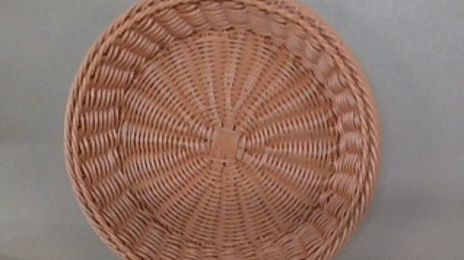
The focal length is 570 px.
Could you tell me the width of the reddish-brown wicker basket in centimeters? -> 28.8 cm.
The reddish-brown wicker basket — depth in centimeters? -> 55.5 cm.
